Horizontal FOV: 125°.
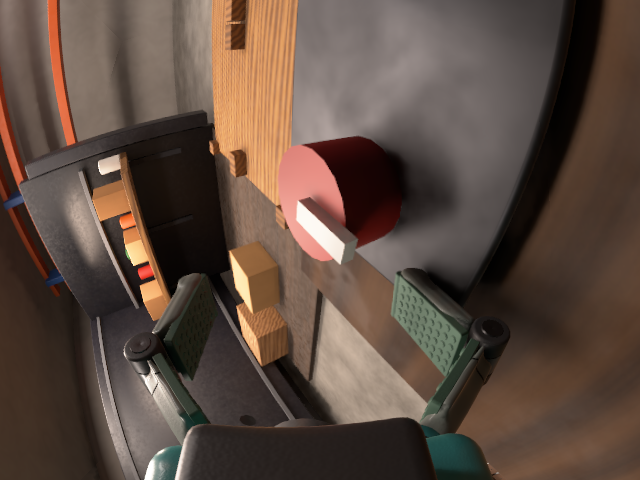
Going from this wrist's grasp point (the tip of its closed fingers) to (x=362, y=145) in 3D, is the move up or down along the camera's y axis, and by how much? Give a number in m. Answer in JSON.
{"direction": "up", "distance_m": 0.063}

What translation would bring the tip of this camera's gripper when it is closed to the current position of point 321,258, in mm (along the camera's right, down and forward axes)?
(5, -15, -4)

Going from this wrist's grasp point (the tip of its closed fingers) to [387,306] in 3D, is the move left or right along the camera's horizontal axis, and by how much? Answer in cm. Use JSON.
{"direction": "right", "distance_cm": 4.6}

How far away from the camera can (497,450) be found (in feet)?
0.40

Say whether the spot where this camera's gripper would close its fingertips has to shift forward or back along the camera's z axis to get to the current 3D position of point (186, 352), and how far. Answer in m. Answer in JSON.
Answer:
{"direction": "back", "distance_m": 0.035}

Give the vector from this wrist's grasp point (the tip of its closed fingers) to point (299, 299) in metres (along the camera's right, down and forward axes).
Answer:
(-0.162, 0.460, 2.216)

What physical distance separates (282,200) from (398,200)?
57mm

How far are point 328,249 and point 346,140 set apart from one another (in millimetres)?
48

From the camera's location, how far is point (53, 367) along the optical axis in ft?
9.97

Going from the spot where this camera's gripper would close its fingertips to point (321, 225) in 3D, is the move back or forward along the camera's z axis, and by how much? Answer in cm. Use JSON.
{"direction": "back", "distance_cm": 2.5}

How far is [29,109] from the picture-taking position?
294.1 centimetres

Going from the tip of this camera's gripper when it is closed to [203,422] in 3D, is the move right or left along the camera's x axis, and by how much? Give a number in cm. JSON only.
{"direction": "left", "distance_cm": 2.8}

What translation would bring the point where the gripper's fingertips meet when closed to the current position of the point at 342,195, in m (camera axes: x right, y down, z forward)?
(0.013, -0.039, -0.030)

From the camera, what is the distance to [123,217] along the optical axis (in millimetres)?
2704

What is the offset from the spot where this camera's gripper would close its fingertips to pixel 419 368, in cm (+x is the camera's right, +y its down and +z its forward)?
(6.7, 5.7, 3.0)

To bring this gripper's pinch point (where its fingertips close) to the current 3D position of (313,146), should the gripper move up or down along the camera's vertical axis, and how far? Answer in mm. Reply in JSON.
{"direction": "up", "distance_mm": 60}

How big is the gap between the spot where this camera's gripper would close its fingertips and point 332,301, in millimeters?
101

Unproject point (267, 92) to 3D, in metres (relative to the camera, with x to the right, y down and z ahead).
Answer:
(-0.269, -0.757, 1.361)

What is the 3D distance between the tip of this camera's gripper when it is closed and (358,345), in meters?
1.93

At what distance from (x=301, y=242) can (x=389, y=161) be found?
56 mm
